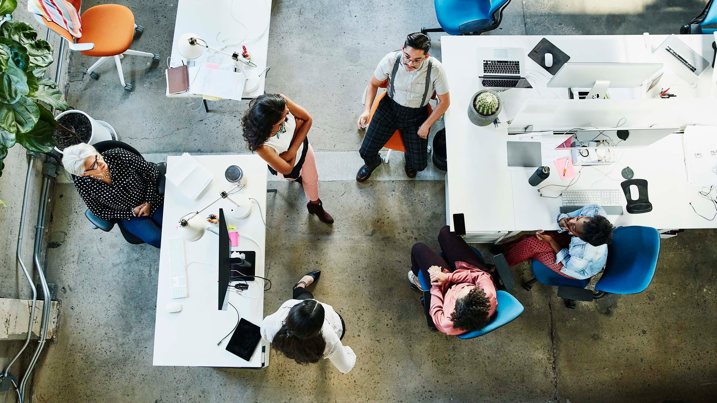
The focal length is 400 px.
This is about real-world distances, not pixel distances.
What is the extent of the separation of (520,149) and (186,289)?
2381 mm

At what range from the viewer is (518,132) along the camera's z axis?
284 centimetres

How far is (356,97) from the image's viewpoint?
3756 millimetres

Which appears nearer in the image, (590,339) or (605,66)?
(605,66)

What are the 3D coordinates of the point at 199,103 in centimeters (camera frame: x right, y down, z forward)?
(-148, -92, 375)

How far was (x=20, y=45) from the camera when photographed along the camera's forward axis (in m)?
2.24

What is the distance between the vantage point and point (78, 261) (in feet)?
11.2

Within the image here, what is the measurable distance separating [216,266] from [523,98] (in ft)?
7.89

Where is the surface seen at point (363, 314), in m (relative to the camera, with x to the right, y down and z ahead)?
(0.04, 0.91, 3.27)

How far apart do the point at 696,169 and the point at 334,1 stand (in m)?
3.28

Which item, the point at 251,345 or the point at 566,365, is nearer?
the point at 251,345

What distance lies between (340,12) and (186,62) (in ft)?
5.38

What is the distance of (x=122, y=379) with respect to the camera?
3.17 meters

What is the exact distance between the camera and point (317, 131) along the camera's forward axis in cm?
367

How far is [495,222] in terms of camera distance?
269 cm

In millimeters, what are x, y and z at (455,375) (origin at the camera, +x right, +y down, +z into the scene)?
(752, 1361, 3148)

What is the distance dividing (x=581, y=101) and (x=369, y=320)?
7.09 ft

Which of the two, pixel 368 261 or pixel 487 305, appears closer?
pixel 487 305

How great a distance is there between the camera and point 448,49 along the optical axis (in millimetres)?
2992

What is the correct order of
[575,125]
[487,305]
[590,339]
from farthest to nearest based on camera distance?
[590,339] > [575,125] > [487,305]

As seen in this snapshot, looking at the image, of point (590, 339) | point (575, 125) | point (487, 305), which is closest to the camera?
point (487, 305)

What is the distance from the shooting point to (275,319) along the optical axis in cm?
227

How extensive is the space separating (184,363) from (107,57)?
304cm
